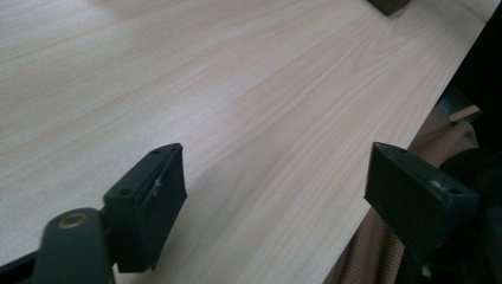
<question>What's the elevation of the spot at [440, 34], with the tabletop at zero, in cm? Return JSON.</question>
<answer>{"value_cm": 0.0}</answer>
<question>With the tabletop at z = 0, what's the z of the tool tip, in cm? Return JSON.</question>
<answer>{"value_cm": 3.7}</answer>
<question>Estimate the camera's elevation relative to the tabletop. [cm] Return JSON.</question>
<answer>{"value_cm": 13.5}</answer>
